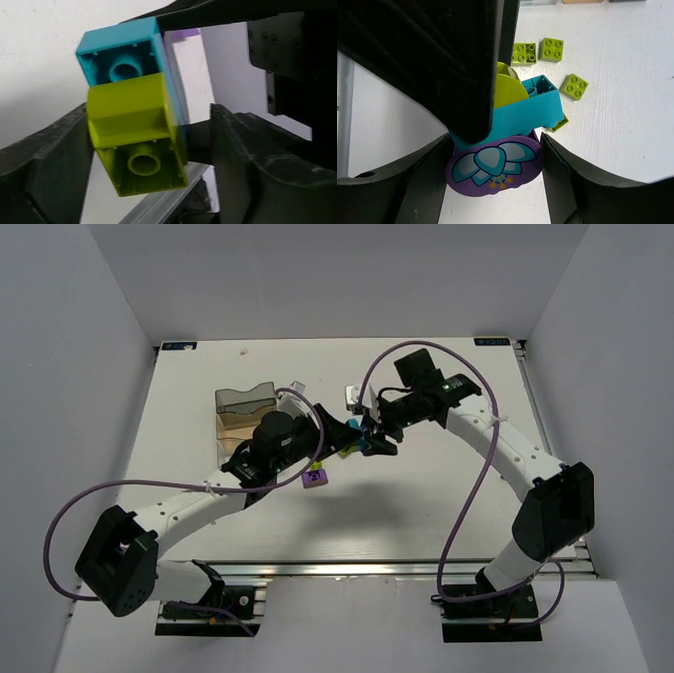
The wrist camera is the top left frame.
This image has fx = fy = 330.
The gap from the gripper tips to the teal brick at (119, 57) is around 1 in.
